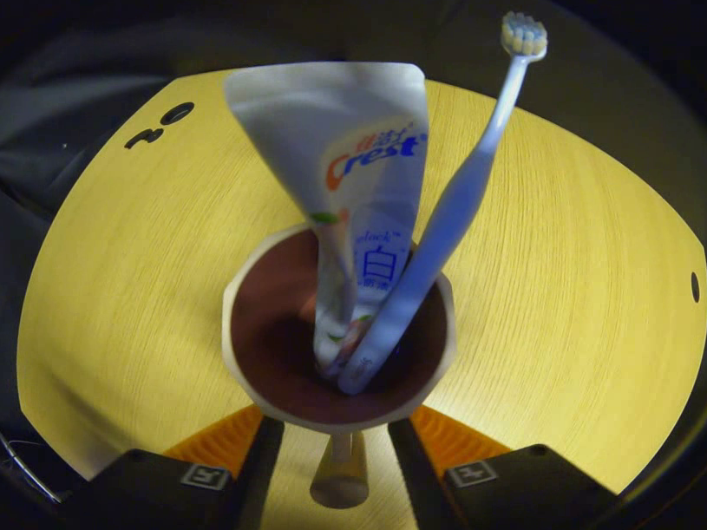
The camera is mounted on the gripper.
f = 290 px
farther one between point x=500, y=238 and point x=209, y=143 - point x=209, y=143
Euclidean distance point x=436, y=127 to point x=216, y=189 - 22.1 cm
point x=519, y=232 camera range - 20.3 cm
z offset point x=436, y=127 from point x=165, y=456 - 18.4 cm
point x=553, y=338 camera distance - 17.6 cm
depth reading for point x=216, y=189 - 22.2 cm
